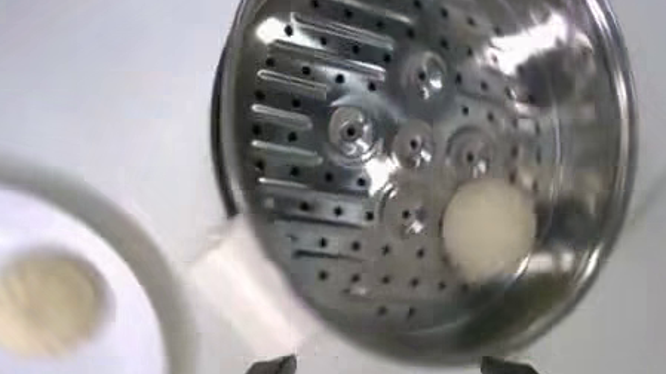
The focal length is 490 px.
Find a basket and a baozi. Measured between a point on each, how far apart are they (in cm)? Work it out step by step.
Basket: at (334, 64), depth ≈ 34.7 cm
Baozi: at (490, 226), depth ≈ 36.9 cm
Difference in the image plane ≈ 16.4 cm
Depth difference = 36.9 - 34.7 = 2.2 cm
Straight-line distance = √(difference in the image plane² + depth difference²) = √(16.4² + 2.2²) = 16.5 cm
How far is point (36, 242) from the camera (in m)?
0.388
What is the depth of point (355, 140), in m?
0.356
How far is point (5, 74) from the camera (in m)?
0.390
